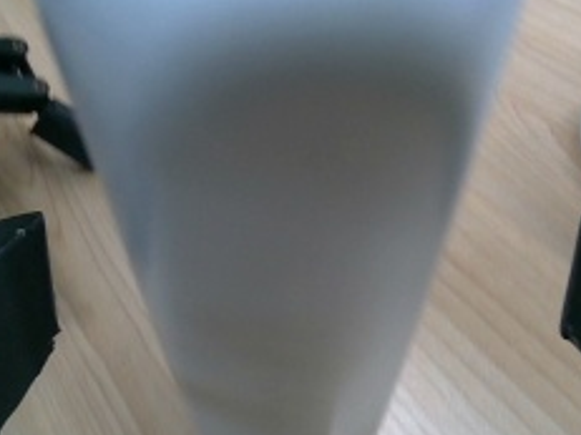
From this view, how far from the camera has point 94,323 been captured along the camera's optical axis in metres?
0.225

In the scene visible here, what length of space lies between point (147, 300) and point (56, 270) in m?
0.047

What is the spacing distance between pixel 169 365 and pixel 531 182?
0.611 feet

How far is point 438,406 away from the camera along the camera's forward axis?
20.2cm

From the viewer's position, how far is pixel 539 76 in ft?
1.028

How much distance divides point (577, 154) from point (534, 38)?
0.094 m

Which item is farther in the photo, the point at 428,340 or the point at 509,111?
the point at 509,111

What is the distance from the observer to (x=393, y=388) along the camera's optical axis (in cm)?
20.4

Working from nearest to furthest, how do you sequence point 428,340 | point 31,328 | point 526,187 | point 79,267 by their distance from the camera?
1. point 31,328
2. point 428,340
3. point 79,267
4. point 526,187

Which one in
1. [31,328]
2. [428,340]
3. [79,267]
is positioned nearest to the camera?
[31,328]

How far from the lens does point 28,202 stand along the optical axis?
265 mm

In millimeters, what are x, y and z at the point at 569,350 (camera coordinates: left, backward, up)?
(-106, -215, -51)

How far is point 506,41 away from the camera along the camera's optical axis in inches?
11.73

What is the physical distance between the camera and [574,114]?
11.60 inches

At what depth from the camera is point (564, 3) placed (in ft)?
1.161

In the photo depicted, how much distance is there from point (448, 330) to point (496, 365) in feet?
0.069

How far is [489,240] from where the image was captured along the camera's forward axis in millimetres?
247

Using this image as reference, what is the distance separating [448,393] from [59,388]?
148 millimetres

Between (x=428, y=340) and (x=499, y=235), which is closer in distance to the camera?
(x=428, y=340)

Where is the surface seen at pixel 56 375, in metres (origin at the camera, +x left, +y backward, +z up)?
(0.092, -0.211, -0.062)

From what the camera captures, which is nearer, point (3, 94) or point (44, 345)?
point (44, 345)

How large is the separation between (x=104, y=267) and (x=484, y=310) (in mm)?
163

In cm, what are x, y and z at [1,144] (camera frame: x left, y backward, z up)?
(15.9, -28.9, 4.0)
